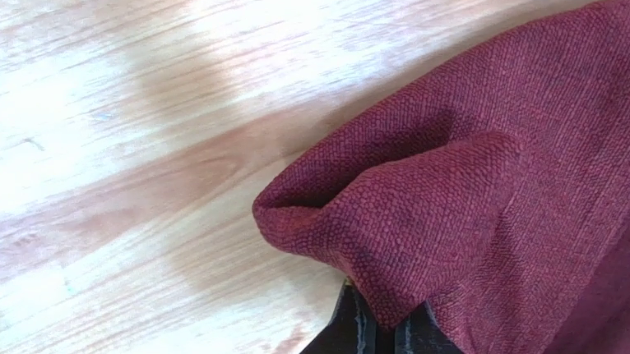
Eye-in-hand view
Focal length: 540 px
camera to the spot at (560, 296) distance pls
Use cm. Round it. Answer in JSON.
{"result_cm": 16}

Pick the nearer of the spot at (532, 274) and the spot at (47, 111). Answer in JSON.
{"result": "spot at (47, 111)"}

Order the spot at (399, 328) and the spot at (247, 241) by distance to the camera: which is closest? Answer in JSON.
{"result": "spot at (399, 328)"}

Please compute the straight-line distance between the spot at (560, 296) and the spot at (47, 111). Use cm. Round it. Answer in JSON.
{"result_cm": 15}

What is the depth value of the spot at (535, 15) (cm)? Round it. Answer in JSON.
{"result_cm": 14}

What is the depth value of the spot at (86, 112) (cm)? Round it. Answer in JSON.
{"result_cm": 13}

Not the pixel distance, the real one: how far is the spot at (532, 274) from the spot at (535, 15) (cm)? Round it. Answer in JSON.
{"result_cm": 8}

